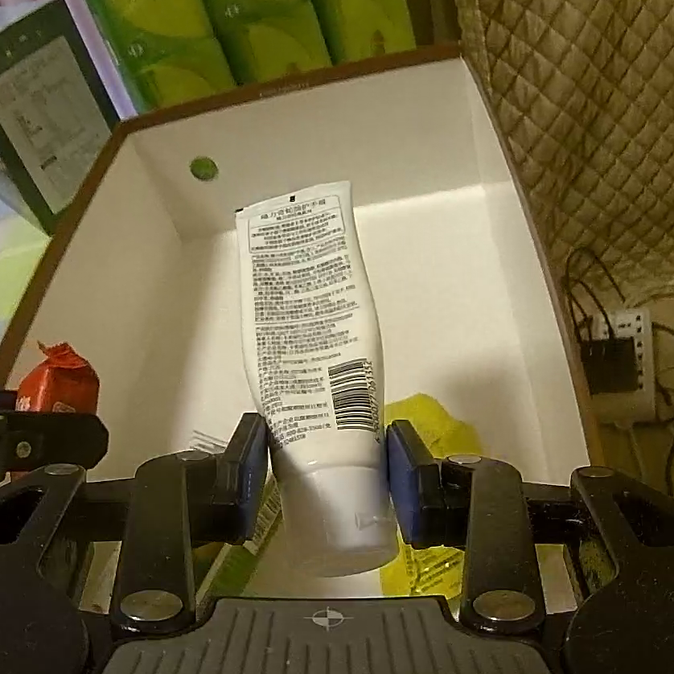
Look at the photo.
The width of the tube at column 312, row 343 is 33 mm.
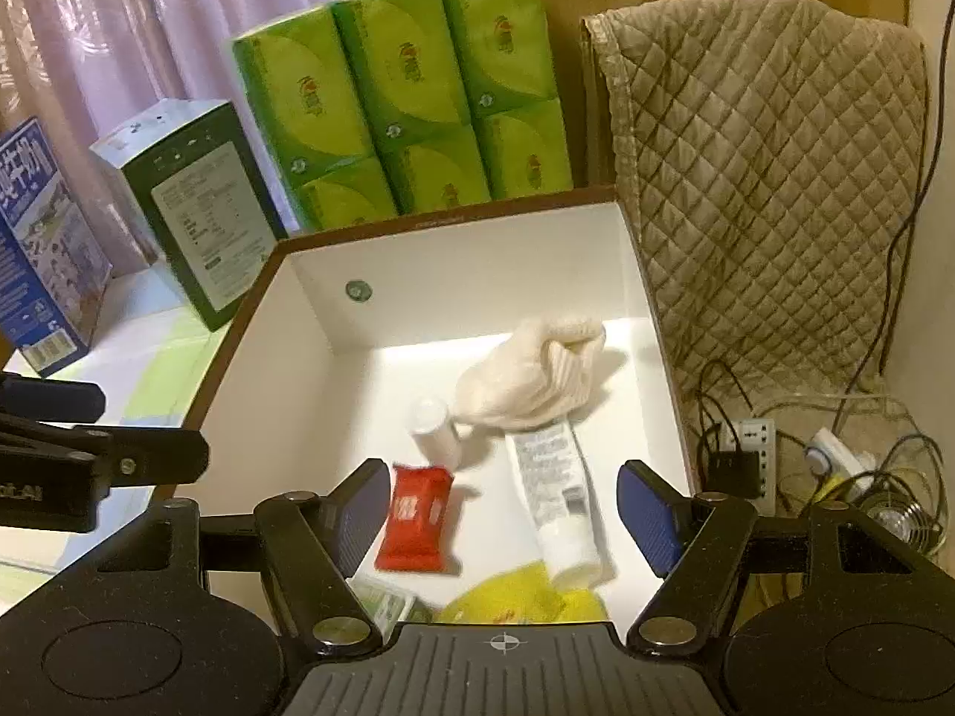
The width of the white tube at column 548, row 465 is 34 mm.
